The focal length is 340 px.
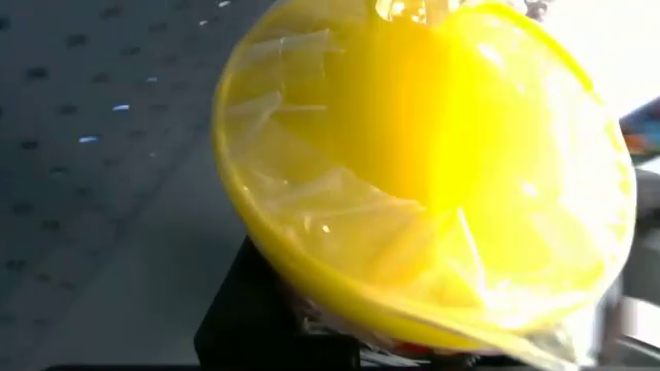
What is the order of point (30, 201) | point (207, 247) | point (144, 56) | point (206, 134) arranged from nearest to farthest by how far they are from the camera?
1. point (30, 201)
2. point (144, 56)
3. point (207, 247)
4. point (206, 134)

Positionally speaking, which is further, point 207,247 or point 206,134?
point 206,134

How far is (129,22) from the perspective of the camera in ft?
0.647

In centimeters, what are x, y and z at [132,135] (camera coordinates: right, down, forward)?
(-13.7, -3.9, 23.3)

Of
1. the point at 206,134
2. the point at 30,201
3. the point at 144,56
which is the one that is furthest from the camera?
the point at 206,134

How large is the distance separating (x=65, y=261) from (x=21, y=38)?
0.138m

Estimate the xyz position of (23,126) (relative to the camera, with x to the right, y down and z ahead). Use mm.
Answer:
(-149, -32, 163)

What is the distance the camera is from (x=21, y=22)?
14.6cm

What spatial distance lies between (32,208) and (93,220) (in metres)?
0.044

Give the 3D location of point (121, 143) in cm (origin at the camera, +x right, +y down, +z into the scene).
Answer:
(-14.1, -3.3, 22.6)

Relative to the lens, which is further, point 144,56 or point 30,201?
point 144,56

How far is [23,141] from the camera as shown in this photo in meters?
0.166

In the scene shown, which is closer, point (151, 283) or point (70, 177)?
point (70, 177)

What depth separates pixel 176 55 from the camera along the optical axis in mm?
246

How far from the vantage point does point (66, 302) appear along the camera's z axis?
0.230 meters

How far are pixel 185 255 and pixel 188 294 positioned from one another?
0.030 metres

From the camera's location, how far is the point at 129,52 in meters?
0.205

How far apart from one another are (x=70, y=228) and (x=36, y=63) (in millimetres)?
104

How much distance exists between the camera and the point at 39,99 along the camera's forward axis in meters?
0.165

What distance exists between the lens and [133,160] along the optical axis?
0.793 feet

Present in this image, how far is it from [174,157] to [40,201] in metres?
0.109

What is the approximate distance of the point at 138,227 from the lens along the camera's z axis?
0.862ft

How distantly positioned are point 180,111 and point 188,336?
0.172 meters
